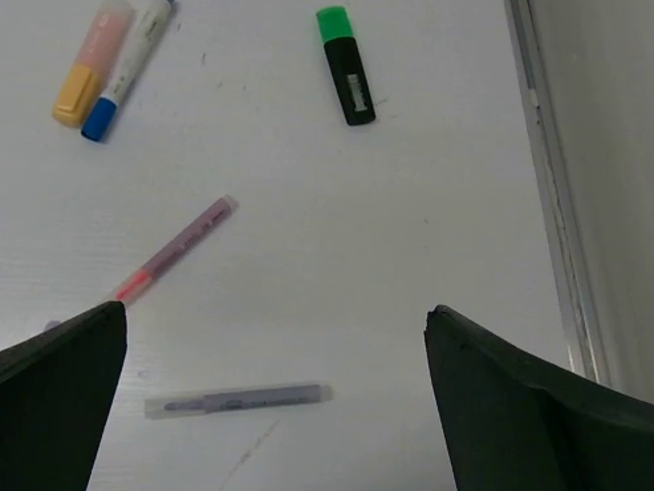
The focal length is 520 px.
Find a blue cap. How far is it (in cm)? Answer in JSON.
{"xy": [94, 126], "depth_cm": 38.1}
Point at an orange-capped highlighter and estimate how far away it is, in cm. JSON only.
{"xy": [84, 85], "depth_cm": 38.7}
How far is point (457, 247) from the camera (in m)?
0.389
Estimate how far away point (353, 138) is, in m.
0.409
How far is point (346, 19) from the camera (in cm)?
42.8
